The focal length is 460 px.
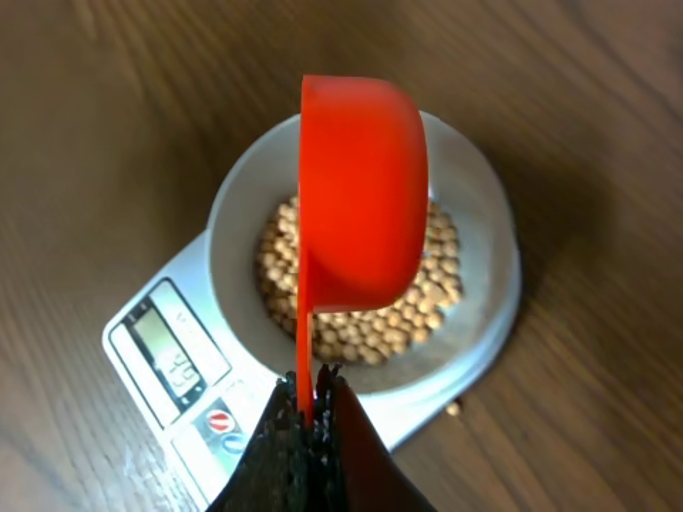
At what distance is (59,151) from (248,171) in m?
0.21

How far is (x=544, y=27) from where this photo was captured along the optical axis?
277 millimetres

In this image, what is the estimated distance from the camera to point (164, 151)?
0.989ft

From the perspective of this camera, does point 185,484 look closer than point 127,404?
Yes

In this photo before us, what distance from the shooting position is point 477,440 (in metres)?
0.23

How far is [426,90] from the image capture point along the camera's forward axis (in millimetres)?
281

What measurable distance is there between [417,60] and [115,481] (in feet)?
1.02

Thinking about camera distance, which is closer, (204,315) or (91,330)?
(204,315)

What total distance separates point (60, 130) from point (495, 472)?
35.5cm

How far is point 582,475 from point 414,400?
0.287ft

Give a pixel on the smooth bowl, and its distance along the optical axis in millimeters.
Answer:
(484, 185), 179 millimeters

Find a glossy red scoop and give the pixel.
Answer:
(363, 192)

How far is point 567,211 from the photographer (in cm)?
25.3

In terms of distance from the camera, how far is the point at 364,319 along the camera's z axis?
0.21 m

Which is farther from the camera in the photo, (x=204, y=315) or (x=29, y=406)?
(x=29, y=406)

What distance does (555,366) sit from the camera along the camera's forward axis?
9.34 inches

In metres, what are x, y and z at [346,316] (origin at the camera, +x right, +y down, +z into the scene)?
(0.002, 0.027, 0.209)

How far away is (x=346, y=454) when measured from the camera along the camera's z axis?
0.07 m

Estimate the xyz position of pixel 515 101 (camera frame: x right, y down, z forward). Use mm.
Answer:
(98, -88, 270)
